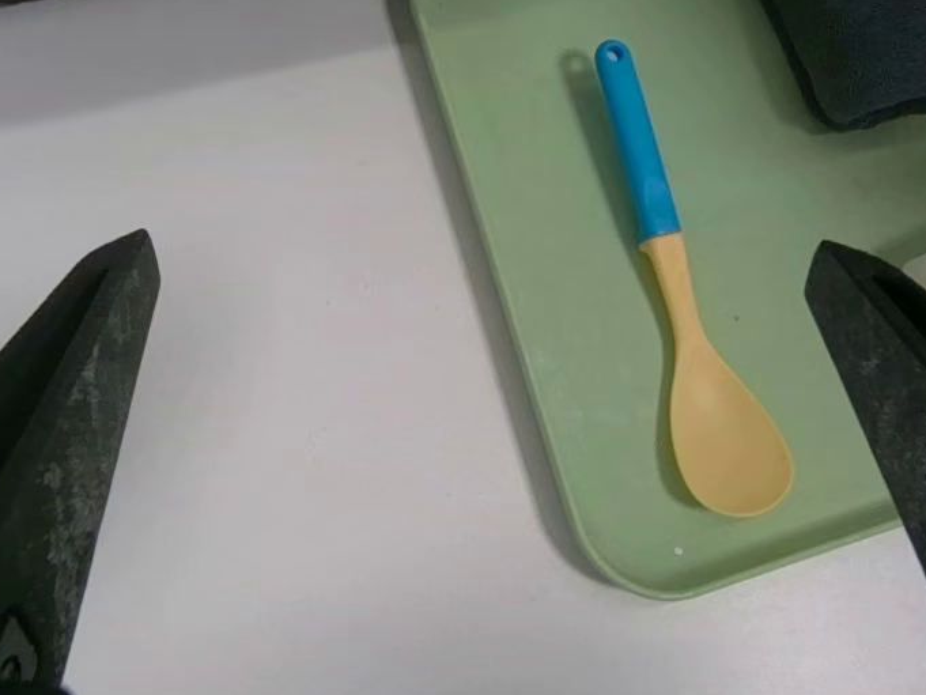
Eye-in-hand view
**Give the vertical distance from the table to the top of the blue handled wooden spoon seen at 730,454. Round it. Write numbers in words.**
Two centimetres.

